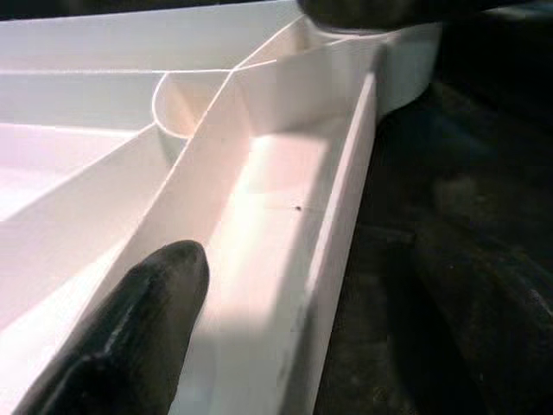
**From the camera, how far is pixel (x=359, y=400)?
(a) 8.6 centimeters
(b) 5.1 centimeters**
a

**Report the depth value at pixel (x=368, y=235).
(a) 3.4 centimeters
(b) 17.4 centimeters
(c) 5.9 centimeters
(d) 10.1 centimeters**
d

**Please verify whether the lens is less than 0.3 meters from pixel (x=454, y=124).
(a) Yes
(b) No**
a

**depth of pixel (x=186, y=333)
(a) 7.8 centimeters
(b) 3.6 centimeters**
a

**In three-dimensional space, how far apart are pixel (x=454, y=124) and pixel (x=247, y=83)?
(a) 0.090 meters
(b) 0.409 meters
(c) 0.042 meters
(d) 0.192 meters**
a

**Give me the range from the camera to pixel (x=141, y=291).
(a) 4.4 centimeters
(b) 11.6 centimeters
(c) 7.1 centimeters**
c

